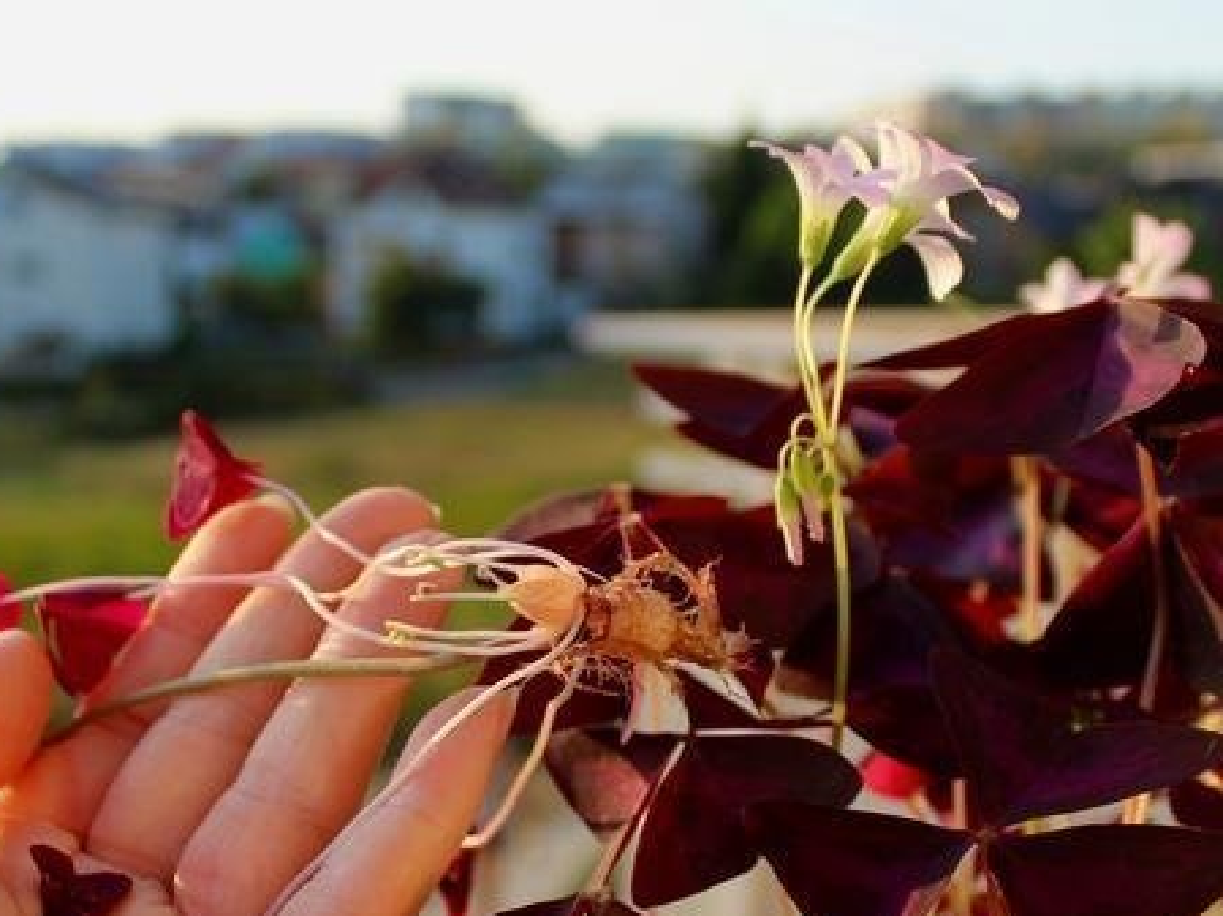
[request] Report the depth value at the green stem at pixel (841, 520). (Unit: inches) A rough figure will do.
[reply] 18 inches
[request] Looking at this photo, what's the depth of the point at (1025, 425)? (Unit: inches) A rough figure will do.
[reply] 18 inches
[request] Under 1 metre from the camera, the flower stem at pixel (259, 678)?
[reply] Yes
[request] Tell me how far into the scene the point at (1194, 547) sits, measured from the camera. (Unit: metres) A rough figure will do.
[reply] 0.48 metres
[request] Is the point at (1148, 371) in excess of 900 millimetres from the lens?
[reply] No
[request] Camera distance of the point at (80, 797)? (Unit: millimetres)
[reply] 552 millimetres
